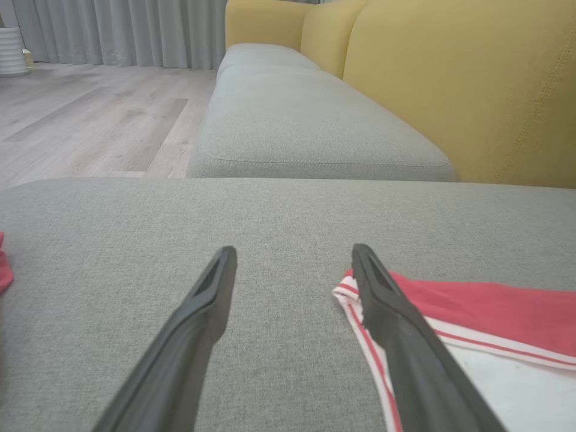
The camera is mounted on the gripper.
What's the camera's distance to point (413, 365)?
a: 0.01 m
b: 0.03 m
c: 0.06 m
c
What is the distance between point (244, 111) and point (195, 184), measured point to point?
a: 0.39 m
b: 0.05 m
c: 0.10 m
d: 0.19 m
a
Tell me how far it is between point (413, 365) and point (51, 135).
a: 3.27 m
b: 1.86 m
b
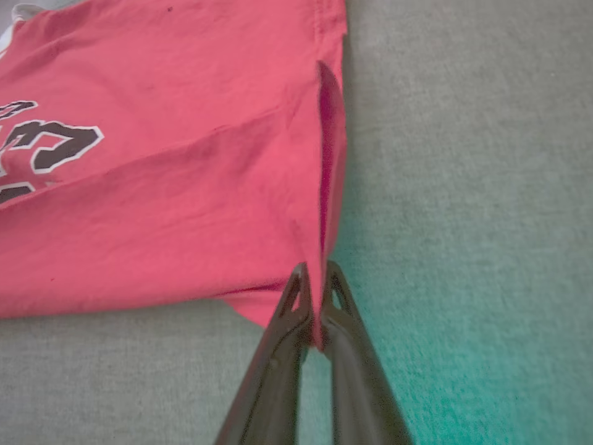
What's the camera's distance to point (117, 234)?
a: 0.07 m
b: 0.29 m
c: 0.58 m
d: 0.15 m
d
What is the distance between point (584, 384) and point (123, 348), measured point to point?
a: 0.10 m
b: 0.17 m
b
Tell me how far it is between point (511, 237) and point (117, 234).
a: 0.09 m
b: 0.17 m
b
